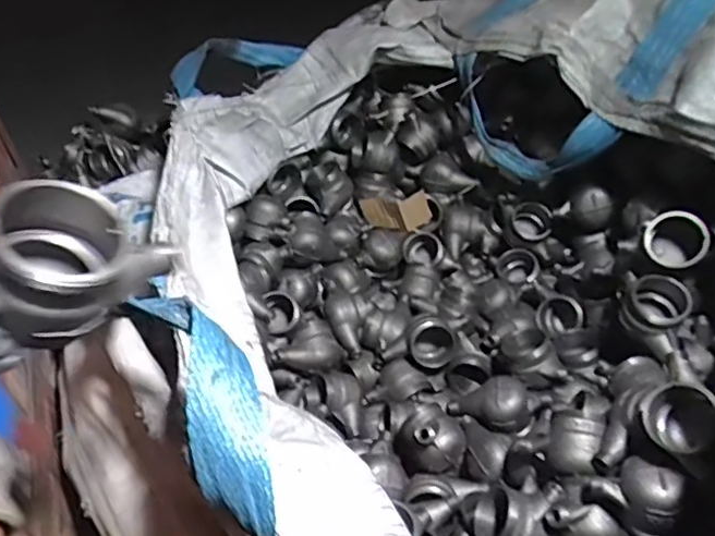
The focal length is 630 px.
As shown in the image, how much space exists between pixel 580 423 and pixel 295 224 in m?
0.62

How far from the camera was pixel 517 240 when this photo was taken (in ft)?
4.03

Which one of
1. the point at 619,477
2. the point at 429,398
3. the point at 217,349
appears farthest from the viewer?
the point at 429,398

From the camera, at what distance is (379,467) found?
909 mm

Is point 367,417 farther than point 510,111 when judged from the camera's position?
No

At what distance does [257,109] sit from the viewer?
1278 mm

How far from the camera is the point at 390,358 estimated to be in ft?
3.68

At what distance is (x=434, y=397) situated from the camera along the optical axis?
110.0cm

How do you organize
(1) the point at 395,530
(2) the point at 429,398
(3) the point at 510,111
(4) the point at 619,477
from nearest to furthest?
1. (1) the point at 395,530
2. (4) the point at 619,477
3. (2) the point at 429,398
4. (3) the point at 510,111

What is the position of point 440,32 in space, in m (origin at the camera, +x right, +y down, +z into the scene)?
(0.161, -0.456, 1.220)

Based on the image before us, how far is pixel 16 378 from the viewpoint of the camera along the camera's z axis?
2.805 ft

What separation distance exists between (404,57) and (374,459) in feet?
2.44

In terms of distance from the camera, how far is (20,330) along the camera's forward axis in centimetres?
36.0

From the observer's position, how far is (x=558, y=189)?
117.4 cm

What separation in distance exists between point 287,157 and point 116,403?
62.0 centimetres

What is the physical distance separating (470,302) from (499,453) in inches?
12.50

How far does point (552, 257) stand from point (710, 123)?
0.54m

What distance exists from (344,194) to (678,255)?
616mm

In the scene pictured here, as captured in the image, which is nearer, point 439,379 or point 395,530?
point 395,530

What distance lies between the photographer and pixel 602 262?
3.708 feet

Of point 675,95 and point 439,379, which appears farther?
point 439,379

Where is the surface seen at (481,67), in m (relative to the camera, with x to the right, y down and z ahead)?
(0.218, -0.355, 1.115)

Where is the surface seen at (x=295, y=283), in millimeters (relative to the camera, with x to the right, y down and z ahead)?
(-120, 31, 1222)
